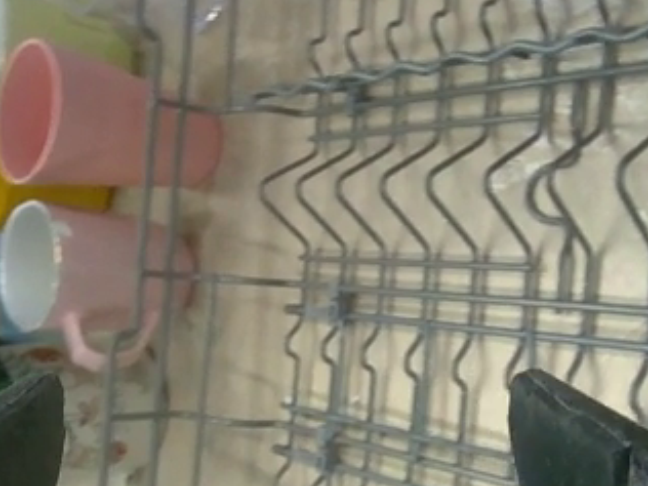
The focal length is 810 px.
Say whether the point at (x=281, y=411) is located less than 9 inches from the camera that shot this. -> No.
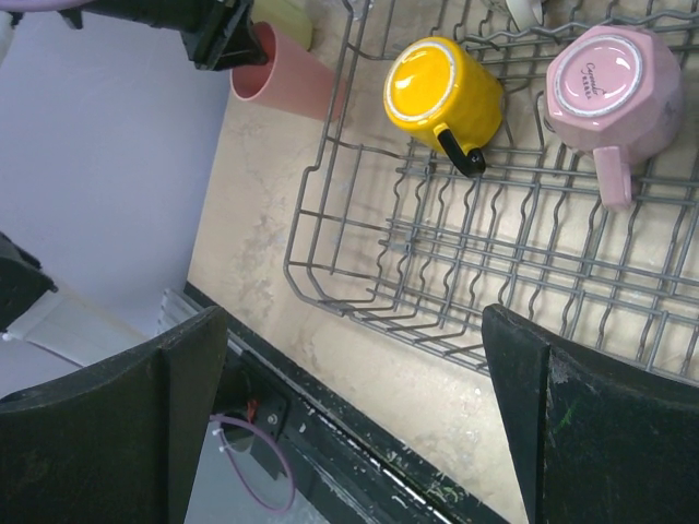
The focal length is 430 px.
Say whether the pink mug at (x=612, y=76) is located less than 4.1 inches from the camera that shot this. -> No.
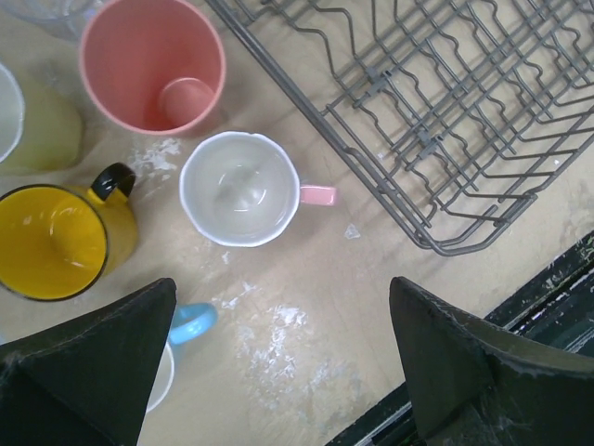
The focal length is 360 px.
Say whether the salmon cup at (x=153, y=65) is located less than 30 inches from the camera that shot this. -> Yes.
